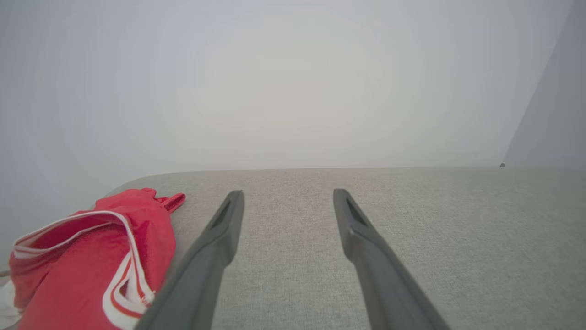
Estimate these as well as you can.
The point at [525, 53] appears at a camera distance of 20 inches.
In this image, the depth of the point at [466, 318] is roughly 8 inches.
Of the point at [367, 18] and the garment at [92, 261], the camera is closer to the garment at [92, 261].
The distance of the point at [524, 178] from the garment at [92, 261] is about 24 inches.
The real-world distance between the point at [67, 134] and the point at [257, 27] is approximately 21 inches.
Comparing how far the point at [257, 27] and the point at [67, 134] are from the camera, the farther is the point at [67, 134].
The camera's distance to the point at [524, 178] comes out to 15 inches.
